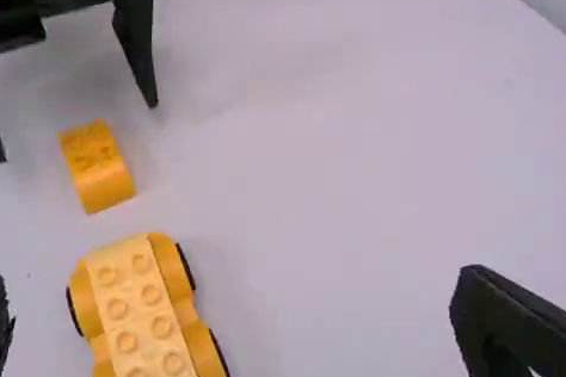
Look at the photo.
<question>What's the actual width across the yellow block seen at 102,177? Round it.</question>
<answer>About 3 cm</answer>
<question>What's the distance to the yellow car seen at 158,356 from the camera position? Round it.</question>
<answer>About 20 cm</answer>
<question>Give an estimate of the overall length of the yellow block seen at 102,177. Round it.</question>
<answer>About 5 cm</answer>
